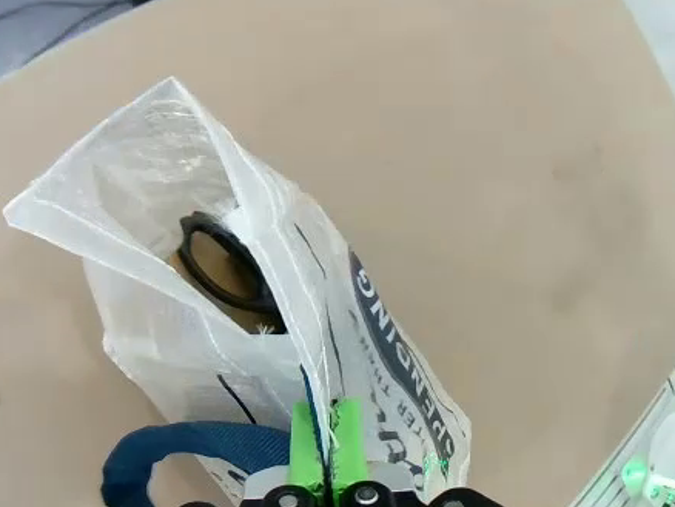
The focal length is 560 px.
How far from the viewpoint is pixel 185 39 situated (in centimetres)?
39.3

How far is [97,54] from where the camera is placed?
14.46 inches

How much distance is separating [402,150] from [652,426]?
61.1 centimetres

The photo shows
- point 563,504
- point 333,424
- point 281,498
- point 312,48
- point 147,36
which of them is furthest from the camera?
point 563,504

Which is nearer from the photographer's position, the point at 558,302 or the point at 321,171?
the point at 321,171

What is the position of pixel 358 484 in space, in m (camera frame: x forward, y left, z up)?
(0.106, -0.004, -0.047)

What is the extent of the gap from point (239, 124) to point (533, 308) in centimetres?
30.9

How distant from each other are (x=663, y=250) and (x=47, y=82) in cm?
65.8

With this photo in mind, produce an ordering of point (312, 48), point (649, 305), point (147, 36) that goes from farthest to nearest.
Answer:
point (649, 305)
point (312, 48)
point (147, 36)

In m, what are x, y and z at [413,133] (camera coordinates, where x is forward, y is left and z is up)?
(0.461, -0.064, 0.102)

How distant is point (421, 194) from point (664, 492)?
2.054 ft

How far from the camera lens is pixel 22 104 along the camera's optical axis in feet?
1.127

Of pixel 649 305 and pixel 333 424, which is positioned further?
pixel 649 305

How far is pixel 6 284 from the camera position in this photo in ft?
1.084

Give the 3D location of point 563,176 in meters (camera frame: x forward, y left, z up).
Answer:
(0.530, -0.227, 0.080)

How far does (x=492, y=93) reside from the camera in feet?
1.647

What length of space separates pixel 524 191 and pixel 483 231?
6.7 cm

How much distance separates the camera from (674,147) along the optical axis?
0.630m

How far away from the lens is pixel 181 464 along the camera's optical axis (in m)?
0.362

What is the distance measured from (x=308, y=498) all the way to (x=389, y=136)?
38.0 cm

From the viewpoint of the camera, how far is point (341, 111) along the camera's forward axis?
1.433ft

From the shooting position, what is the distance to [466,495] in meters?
0.101

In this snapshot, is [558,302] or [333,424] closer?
[333,424]
